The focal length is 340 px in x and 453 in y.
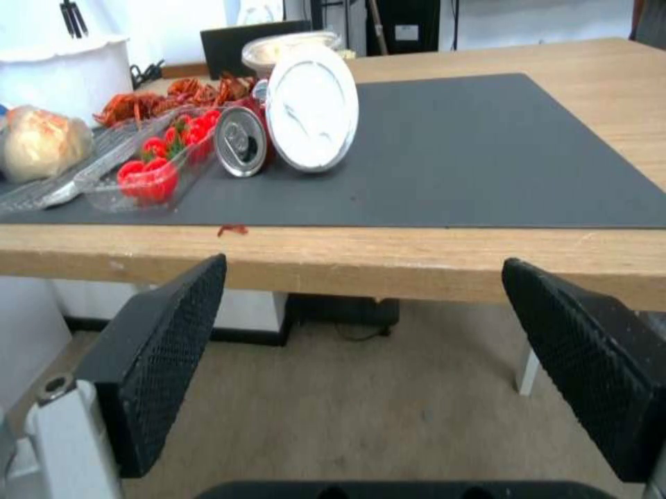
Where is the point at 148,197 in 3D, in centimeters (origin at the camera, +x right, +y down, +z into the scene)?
(-16.7, -3.5, 30.2)

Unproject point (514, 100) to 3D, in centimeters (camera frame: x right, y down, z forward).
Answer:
(23.6, -14.6, 43.4)

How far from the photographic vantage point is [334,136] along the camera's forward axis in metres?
0.305

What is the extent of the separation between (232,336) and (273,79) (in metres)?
1.063

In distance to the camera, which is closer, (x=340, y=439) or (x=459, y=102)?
(x=459, y=102)

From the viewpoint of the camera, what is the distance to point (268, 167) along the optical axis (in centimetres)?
35.8

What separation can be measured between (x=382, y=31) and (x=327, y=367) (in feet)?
7.091

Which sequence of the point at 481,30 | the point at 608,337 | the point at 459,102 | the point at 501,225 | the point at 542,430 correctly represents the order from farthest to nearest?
the point at 481,30 > the point at 542,430 > the point at 459,102 > the point at 501,225 > the point at 608,337

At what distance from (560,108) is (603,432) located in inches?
15.94

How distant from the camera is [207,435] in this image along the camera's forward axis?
1007 millimetres

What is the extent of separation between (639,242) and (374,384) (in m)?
0.933

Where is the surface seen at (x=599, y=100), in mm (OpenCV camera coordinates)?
(321, -135, 401)

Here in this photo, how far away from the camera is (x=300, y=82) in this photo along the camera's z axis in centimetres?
29.7

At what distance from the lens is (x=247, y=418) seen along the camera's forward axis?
103.5 cm

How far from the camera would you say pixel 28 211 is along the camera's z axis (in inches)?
13.22

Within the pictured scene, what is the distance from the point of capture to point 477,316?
123.6 cm

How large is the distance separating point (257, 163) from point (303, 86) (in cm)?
8.0

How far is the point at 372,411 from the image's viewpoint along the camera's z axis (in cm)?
101.1

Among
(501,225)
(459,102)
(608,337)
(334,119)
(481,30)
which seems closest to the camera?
(608,337)

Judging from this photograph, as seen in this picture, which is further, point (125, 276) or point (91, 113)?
point (91, 113)

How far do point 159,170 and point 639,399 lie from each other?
332 mm

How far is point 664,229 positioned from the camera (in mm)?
211

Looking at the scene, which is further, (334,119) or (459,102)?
(459,102)
